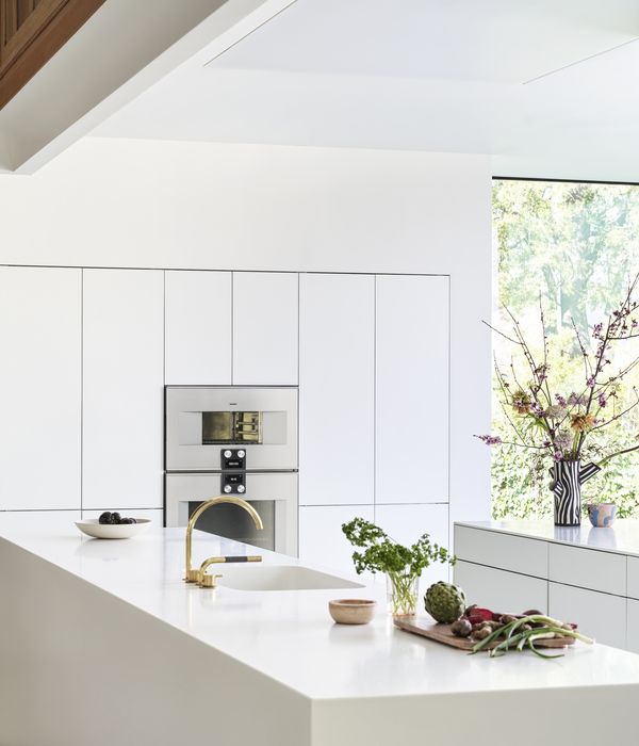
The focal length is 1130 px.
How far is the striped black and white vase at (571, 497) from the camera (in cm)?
475.8
